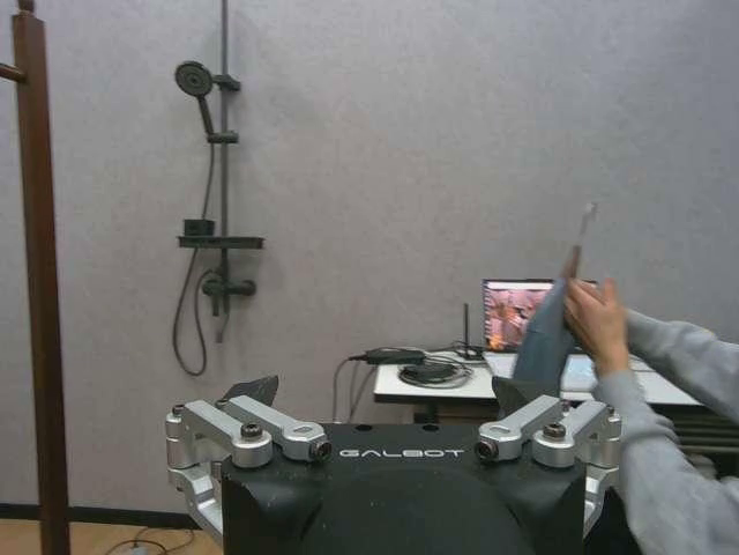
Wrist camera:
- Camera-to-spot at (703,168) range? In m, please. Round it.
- Approximately 1.5 m.
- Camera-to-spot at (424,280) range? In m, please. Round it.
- Approximately 1.6 m.
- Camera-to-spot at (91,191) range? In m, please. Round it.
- Approximately 1.7 m.
